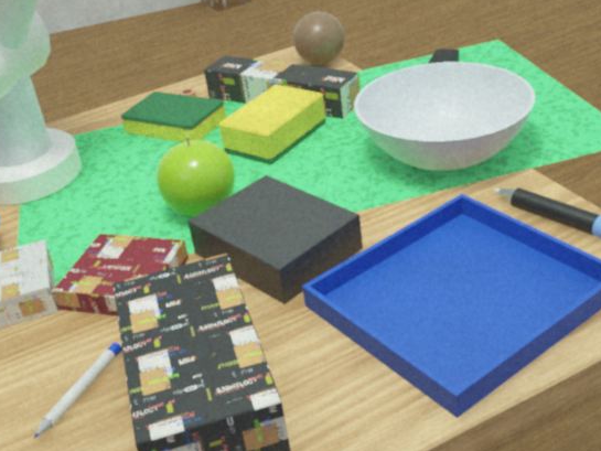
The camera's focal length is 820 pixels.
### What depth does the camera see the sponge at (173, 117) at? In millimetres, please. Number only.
928

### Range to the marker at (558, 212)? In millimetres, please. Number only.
704

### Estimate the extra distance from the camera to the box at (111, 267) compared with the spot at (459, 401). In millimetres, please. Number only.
160

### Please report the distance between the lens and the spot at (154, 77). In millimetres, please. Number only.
2841

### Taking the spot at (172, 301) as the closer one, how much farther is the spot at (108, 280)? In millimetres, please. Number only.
96

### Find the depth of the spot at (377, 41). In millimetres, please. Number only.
2866

